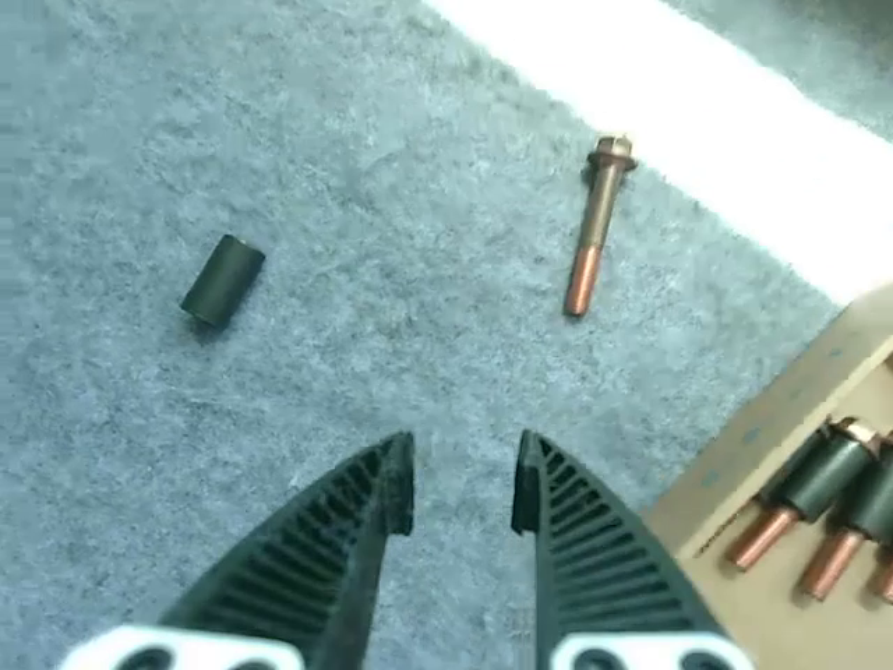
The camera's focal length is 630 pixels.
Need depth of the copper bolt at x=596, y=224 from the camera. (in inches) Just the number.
10.0
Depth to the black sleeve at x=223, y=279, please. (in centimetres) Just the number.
23.8
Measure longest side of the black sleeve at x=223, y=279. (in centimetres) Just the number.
3.3
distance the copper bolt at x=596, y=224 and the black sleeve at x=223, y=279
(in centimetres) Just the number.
14.7
